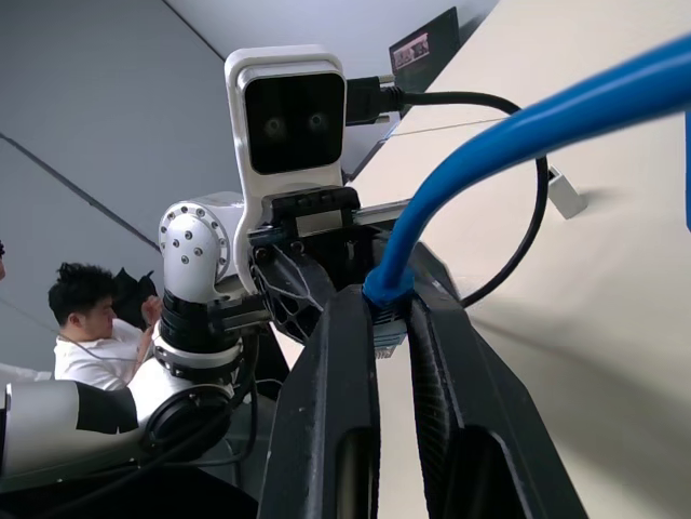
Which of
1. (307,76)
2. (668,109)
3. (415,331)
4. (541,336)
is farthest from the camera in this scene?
(541,336)

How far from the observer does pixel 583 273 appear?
27.5cm

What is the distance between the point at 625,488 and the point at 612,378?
0.05 metres

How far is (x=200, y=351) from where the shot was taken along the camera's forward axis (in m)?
0.31

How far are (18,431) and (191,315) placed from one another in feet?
0.41

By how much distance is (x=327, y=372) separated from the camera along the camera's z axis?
65mm

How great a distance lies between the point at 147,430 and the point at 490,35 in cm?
69.8

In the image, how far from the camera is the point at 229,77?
5.77 inches

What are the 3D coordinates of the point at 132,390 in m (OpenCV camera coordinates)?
(-0.158, 0.100, 0.322)

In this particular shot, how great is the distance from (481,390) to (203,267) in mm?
228

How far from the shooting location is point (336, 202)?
168 millimetres

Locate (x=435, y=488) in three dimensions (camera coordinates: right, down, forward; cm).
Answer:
(1.5, 3.5, 6.5)

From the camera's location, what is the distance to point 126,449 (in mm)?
298

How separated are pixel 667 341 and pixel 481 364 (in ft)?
0.68

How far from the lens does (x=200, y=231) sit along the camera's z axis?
10.17 inches

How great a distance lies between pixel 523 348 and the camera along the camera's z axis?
27.3cm

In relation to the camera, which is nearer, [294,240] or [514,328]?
[294,240]

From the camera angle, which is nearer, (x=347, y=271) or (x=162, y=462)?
(x=347, y=271)

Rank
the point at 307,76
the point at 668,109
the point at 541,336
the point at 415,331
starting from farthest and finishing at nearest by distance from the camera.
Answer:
the point at 541,336, the point at 307,76, the point at 415,331, the point at 668,109

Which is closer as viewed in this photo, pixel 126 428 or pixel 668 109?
pixel 668 109

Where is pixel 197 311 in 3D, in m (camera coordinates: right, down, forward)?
(-0.096, 0.035, 0.286)

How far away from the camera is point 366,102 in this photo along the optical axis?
0.605 feet

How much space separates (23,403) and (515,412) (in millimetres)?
323
